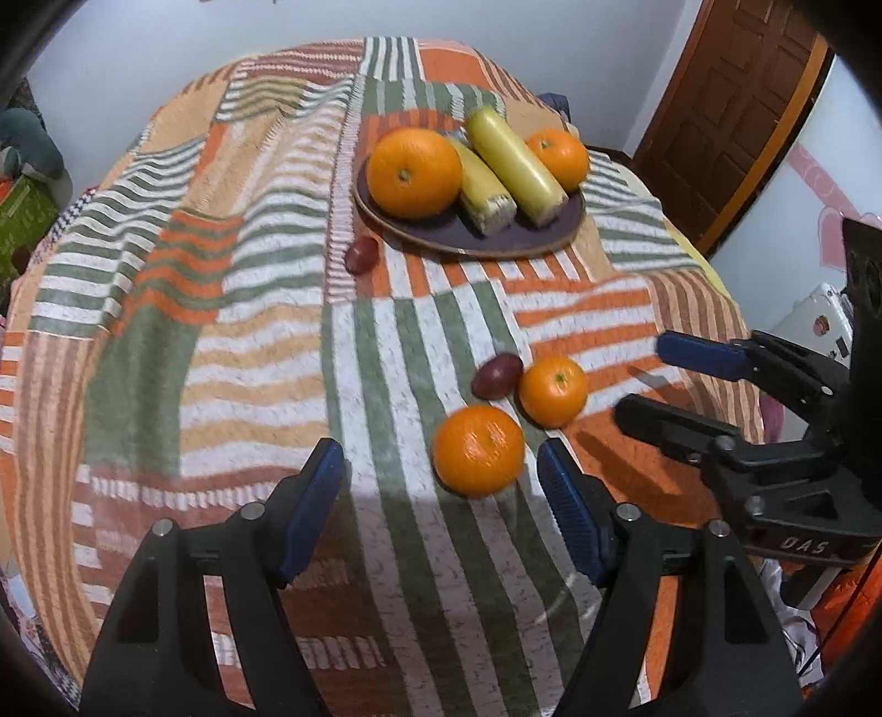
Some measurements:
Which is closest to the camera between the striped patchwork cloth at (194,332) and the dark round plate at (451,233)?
The striped patchwork cloth.
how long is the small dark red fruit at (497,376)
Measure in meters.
Approximately 0.029 m.
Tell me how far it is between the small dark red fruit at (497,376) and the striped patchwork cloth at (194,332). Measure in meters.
Approximately 0.183 m.
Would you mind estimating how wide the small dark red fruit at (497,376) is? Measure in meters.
Approximately 0.019 m.
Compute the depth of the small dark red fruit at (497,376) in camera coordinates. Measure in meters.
Approximately 0.161 m.
